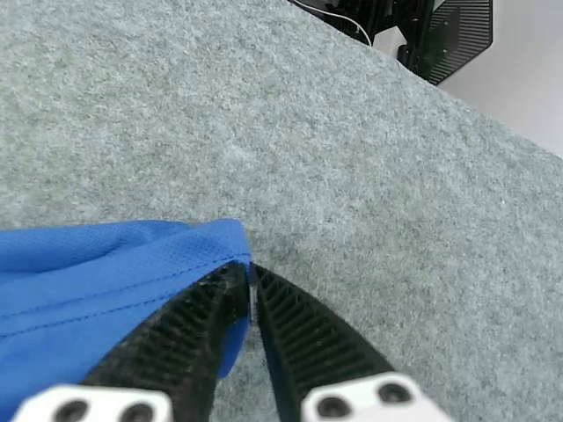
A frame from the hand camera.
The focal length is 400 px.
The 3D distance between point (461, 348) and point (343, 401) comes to 186 millimeters.
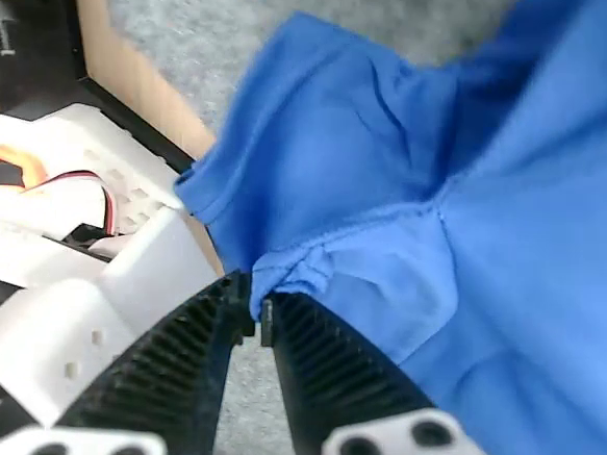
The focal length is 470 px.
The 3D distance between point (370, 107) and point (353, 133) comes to 9 millimeters.
